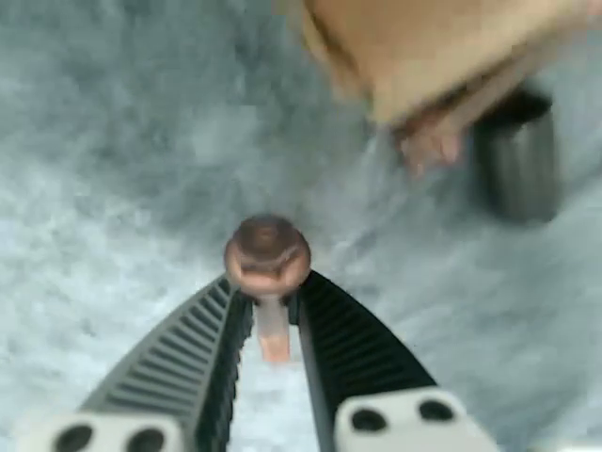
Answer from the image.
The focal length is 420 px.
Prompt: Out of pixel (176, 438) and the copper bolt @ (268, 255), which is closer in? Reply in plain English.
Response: Pixel (176, 438) is closer to the camera.

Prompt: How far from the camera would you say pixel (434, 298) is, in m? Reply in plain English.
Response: Close to 0.157 m.

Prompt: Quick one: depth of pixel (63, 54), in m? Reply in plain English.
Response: Depth: 0.094 m.

